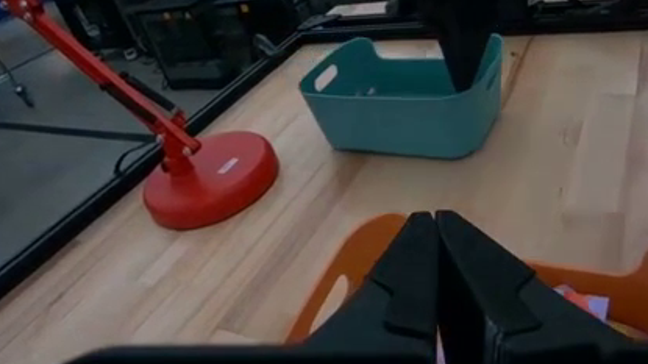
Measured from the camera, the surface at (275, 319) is 40.0 cm away.
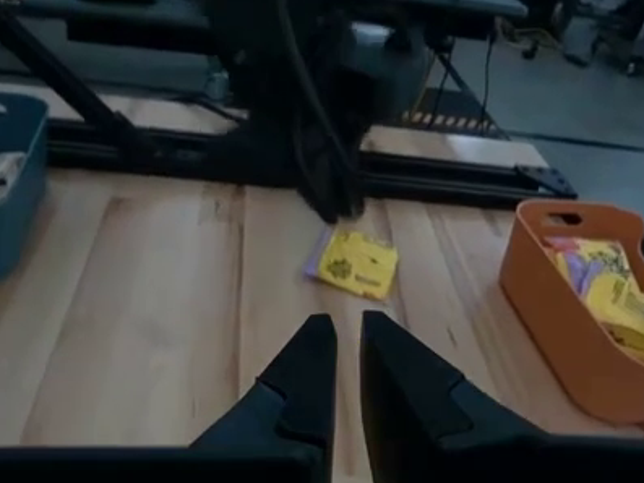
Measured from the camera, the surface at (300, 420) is 6.3 cm away.
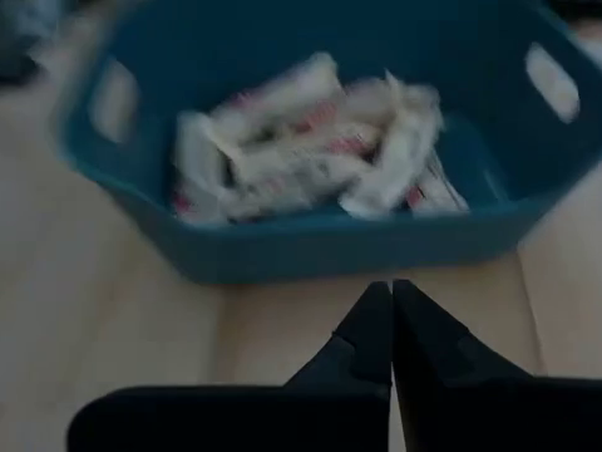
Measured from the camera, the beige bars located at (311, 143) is 23.7 cm away.
